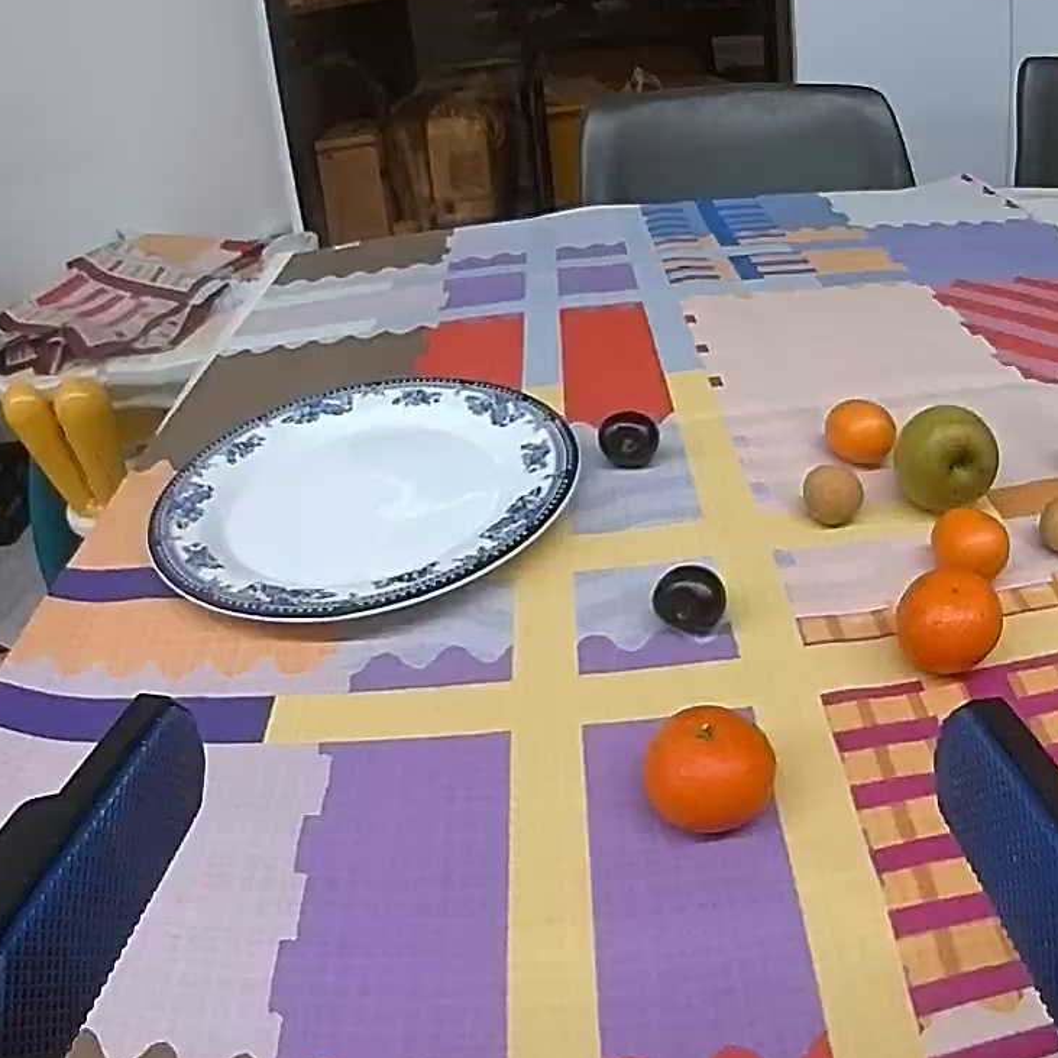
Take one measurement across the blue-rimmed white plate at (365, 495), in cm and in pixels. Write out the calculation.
Physical size ≈ 21.8 cm
Opposite edges: (151, 552), (577, 446)
Size in pixels = sqrt((577 - 151)^2 + (552 - 446)^2) = 439 px
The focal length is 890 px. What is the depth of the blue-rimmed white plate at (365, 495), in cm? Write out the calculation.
Distance = focal length * physical size / size in pixels = 890 * 21.8 / 439 = 44.2 cm
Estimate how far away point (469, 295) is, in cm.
68.9
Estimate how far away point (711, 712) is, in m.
0.265
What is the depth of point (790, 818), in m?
0.262
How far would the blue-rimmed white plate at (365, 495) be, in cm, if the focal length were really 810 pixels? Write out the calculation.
Distance = focal length * physical size / size in pixels = 810 * 21.8 / 439 = 40.2 cm
